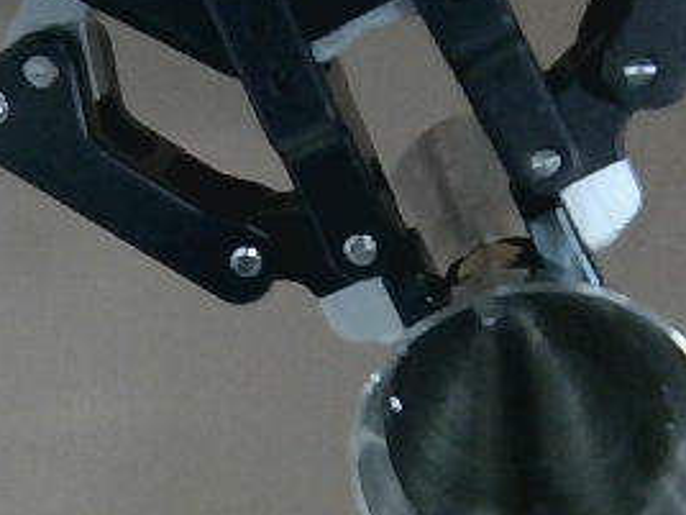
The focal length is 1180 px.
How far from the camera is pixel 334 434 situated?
0.369 meters

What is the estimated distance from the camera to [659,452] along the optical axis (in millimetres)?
152

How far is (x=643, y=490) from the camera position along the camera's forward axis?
0.153m

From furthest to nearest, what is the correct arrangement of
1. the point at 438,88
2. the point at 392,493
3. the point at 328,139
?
1. the point at 438,88
2. the point at 328,139
3. the point at 392,493

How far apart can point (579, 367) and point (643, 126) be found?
21.9 centimetres

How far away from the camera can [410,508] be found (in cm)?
15.4

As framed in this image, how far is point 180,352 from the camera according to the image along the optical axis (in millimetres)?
369

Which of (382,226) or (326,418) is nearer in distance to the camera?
(382,226)

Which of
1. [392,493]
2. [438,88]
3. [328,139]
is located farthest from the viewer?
[438,88]

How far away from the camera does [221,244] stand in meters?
0.185

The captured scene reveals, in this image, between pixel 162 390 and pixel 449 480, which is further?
pixel 162 390

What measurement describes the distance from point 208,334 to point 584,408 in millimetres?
222

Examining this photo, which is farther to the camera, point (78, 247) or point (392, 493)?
point (78, 247)

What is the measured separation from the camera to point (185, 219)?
18.4 centimetres

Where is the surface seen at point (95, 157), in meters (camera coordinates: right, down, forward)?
(-0.038, -0.015, 0.181)

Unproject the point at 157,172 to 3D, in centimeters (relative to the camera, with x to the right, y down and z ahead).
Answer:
(-2.9, -1.3, 18.6)

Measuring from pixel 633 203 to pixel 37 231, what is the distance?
0.757 ft

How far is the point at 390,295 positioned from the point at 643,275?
0.641 ft

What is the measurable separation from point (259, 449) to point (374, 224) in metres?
0.200

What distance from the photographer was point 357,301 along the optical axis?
189 millimetres

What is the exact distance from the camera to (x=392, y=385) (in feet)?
0.504

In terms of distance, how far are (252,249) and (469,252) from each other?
3.7 centimetres

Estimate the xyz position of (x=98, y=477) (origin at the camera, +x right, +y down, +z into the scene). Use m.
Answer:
(-0.078, 0.070, 0.371)
